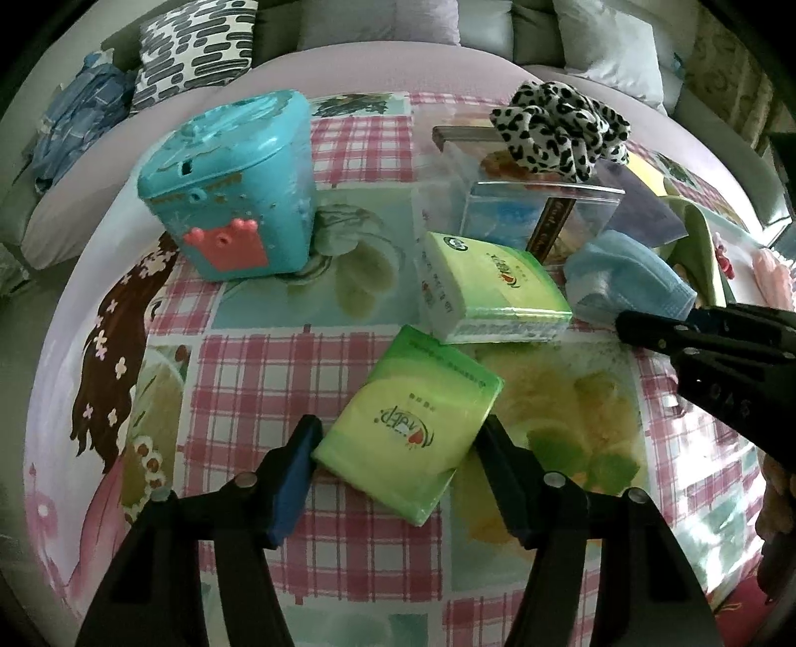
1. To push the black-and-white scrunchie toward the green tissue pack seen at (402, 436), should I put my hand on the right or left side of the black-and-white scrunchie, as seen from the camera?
Right.
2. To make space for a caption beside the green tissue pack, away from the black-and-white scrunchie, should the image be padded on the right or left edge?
Left.
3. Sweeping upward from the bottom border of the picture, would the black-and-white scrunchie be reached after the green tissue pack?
Yes.
